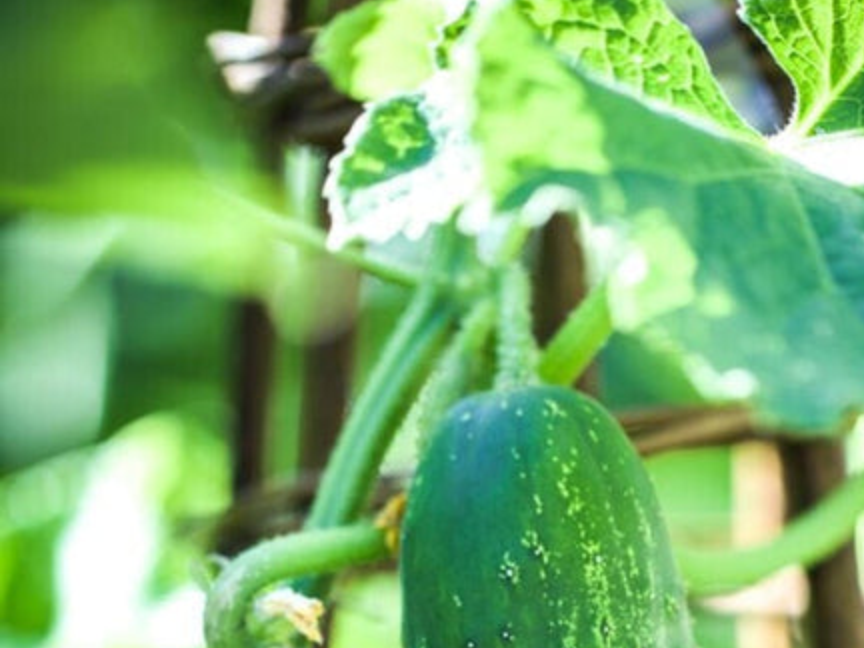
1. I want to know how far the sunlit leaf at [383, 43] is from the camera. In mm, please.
446 millimetres
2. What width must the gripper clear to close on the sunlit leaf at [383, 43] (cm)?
2.3 centimetres
